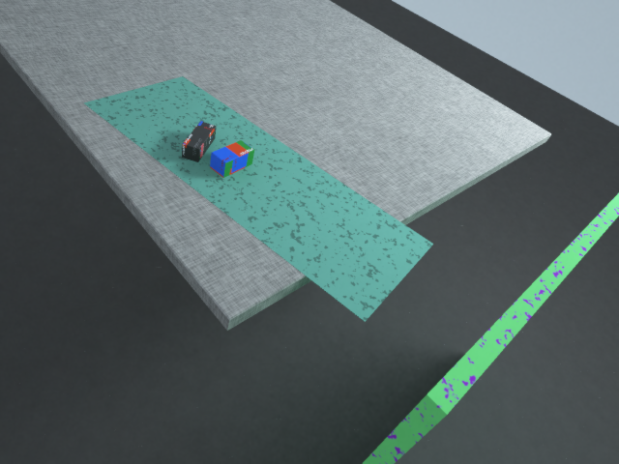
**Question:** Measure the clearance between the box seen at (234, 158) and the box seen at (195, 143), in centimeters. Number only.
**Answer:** 2.4

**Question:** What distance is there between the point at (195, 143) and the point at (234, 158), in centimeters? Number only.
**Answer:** 7.7

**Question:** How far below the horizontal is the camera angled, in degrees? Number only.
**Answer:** 43

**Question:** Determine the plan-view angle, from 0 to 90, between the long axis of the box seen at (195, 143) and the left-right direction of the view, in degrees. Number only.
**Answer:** 79

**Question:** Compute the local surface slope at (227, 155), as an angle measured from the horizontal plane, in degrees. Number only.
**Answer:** 1

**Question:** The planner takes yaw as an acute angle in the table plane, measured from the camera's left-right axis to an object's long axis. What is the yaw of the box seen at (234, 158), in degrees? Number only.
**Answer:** 51

